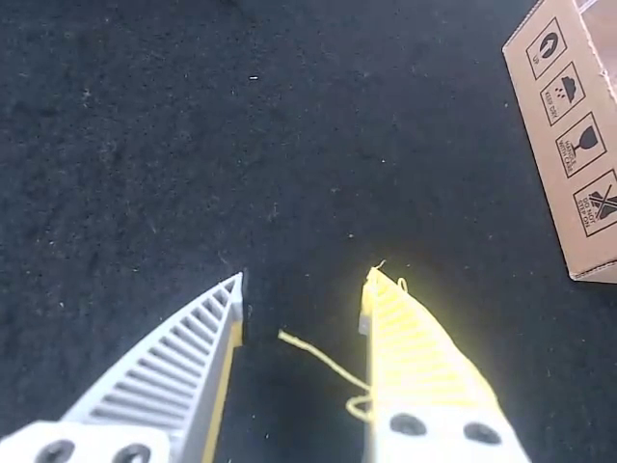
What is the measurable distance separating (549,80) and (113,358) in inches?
10.25

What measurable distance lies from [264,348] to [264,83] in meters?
0.143

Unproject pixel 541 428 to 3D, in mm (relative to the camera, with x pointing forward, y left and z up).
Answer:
(183, -101, -85)

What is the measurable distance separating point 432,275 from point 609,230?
3.22 inches

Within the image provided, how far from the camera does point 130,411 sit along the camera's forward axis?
3.24 inches

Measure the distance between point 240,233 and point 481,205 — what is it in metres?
0.129

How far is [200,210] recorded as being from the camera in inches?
7.70

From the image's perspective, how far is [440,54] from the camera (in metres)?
0.287

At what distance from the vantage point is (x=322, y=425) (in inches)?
6.51

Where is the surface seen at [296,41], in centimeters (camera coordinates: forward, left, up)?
(26.2, 0.1, 10.9)

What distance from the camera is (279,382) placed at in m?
0.169

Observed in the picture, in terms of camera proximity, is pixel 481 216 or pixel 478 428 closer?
pixel 478 428

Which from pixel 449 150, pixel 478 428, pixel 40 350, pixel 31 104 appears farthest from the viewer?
pixel 449 150

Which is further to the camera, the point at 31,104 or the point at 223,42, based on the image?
the point at 223,42

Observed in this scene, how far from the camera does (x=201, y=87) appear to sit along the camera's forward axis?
0.229 meters

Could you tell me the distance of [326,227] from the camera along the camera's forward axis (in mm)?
205

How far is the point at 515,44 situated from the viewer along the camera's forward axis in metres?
0.273
